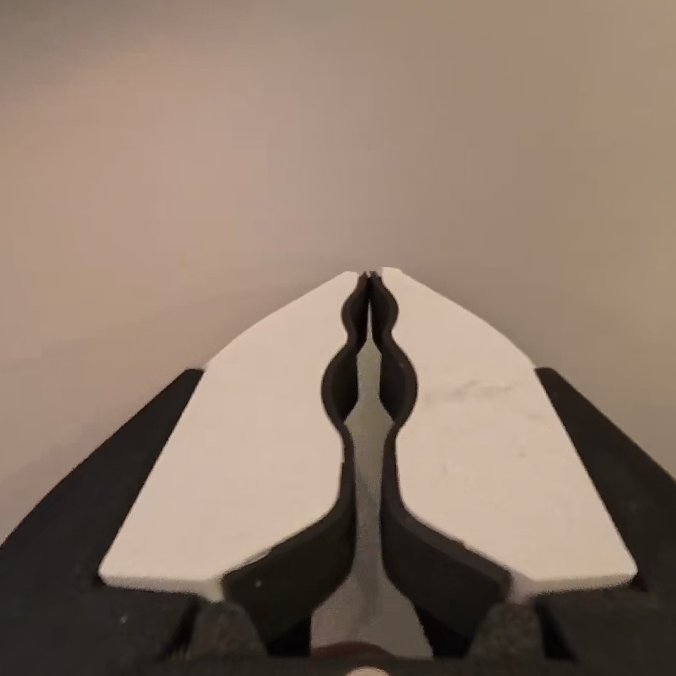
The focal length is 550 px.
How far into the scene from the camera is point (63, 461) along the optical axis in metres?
0.166

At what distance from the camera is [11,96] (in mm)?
184

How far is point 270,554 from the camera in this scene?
0.067 meters

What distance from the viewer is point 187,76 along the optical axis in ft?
0.587

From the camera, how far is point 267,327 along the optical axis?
106mm

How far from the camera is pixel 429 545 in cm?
6.7

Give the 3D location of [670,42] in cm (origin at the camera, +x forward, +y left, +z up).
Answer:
(16.3, -10.4, 9.2)

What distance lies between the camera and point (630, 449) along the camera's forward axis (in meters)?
0.077

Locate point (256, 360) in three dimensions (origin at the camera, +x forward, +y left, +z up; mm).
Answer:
(98, 14, -4)

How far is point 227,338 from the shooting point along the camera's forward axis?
0.166m

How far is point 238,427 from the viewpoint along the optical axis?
84 mm
